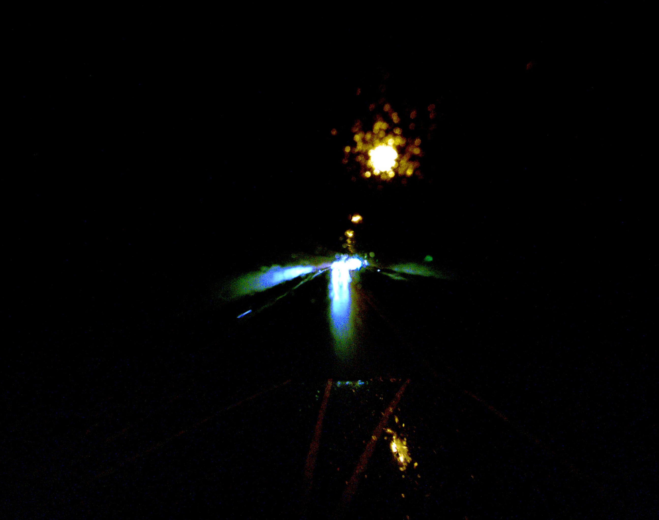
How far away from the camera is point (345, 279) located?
19.0 metres

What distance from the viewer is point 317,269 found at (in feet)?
120

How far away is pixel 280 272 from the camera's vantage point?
15383mm

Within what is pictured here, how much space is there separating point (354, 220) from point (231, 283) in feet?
43.2

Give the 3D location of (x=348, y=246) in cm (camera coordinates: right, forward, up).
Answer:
(464, 5930, 400)

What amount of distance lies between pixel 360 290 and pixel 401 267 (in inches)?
500

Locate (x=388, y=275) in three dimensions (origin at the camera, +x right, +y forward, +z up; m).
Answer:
(5.59, 22.49, -1.28)

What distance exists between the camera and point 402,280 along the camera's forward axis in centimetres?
1731

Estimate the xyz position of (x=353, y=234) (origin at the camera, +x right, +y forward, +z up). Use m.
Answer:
(2.96, 30.65, 3.75)

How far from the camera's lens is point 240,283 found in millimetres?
9048

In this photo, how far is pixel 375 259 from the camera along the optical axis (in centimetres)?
4614

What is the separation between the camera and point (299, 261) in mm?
23552

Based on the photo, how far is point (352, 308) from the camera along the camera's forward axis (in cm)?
797

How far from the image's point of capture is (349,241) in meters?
42.3
